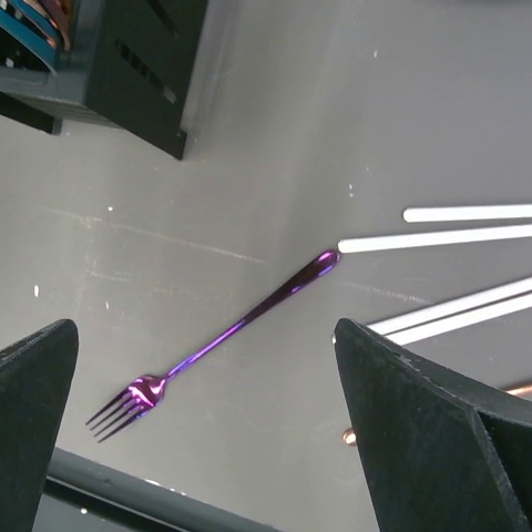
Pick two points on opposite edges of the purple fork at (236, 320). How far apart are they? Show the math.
True span ≈ 22.3 cm
Edges: (93, 433), (328, 250)
Span in pixels = √((328 - 93)² + (433 - 250)²) = 298 px
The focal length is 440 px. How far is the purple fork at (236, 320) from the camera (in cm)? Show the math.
Distance from the camera = focal length × true span / span in pixels = 440 × 22.3 / 298 = 32.9 cm
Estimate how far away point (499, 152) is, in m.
0.26
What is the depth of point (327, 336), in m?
0.29
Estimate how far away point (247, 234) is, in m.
0.30
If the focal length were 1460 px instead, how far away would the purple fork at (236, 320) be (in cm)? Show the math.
Distance from the camera = focal length × true span / span in pixels = 1460 × 22.3 / 298 = 109.3 cm
